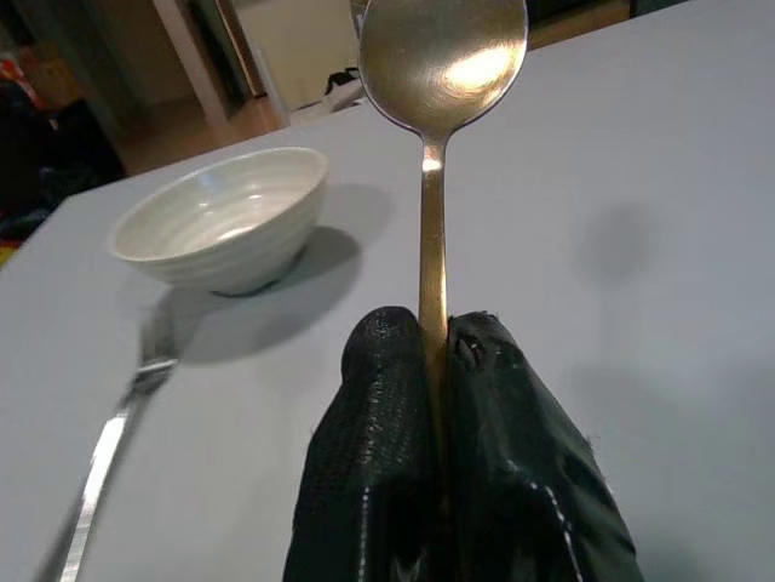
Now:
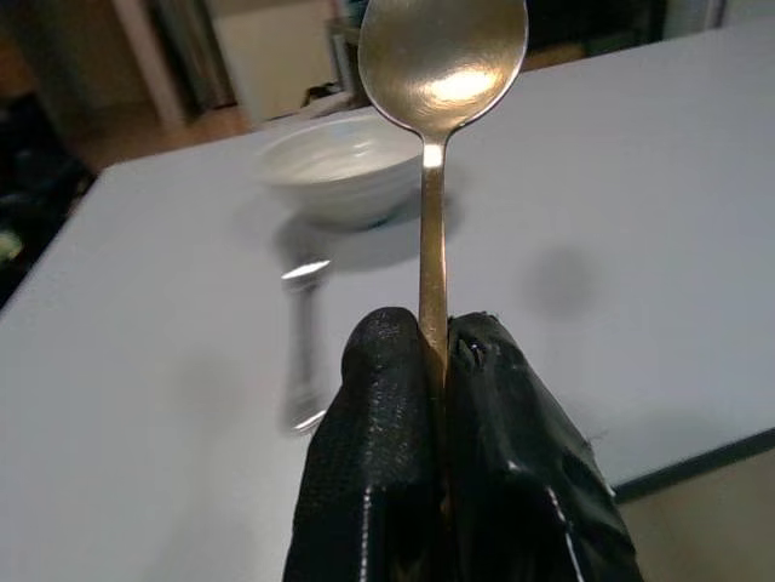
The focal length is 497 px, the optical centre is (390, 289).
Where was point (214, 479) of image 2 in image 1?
out of view
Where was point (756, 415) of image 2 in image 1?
out of view
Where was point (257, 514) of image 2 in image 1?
out of view
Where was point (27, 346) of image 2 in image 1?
out of view
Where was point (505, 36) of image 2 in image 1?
moved
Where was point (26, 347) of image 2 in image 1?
out of view
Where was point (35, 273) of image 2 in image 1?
out of view
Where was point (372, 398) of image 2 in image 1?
on the gripper
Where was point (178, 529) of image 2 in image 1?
out of view
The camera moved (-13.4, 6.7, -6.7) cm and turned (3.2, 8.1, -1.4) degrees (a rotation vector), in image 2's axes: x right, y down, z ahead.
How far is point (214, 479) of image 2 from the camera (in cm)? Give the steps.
In image 1: out of view, so can't triangulate
Depth ≈ 22.8 cm
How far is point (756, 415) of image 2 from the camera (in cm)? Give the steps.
In image 1: out of view, so can't triangulate
Depth ≈ 21.8 cm
